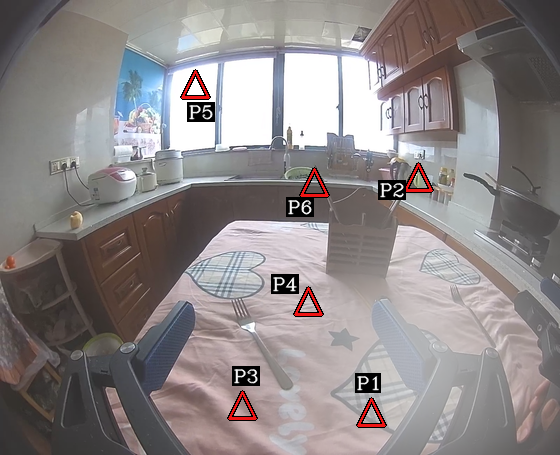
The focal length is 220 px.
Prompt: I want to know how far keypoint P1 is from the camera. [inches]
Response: About 7.3 inches.

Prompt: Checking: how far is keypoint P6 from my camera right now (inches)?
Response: About 65.0 inches.

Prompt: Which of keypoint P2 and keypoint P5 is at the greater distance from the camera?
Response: Keypoint P5.

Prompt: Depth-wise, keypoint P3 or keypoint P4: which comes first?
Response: Keypoint P3.

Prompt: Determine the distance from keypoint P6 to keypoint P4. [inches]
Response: About 54.3 inches.

